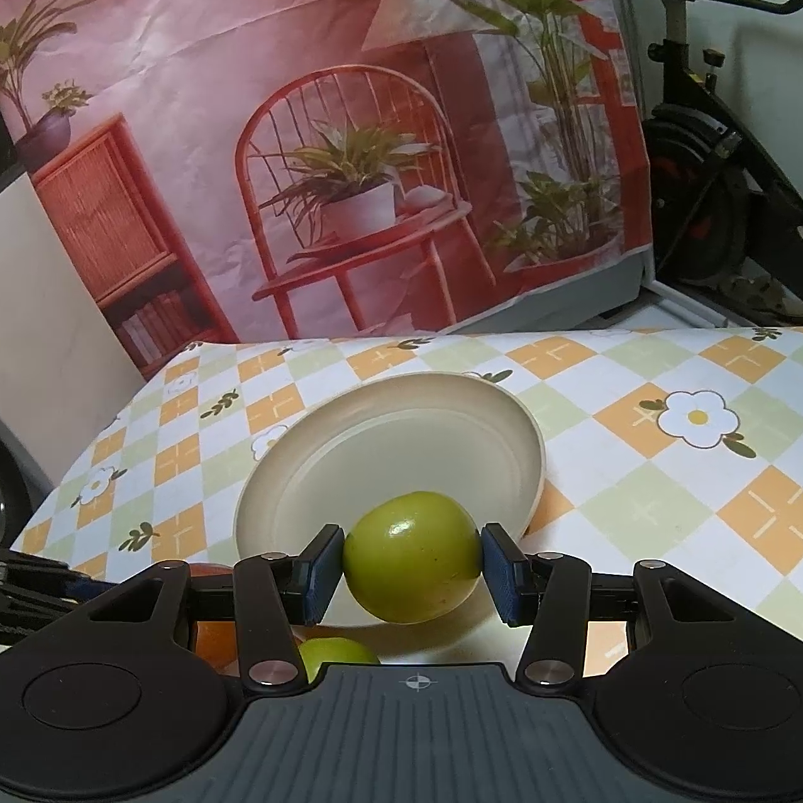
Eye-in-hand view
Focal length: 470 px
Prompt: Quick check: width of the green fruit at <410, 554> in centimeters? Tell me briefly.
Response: Width-wise, the green fruit at <410, 554> comes in at 4.1 cm.

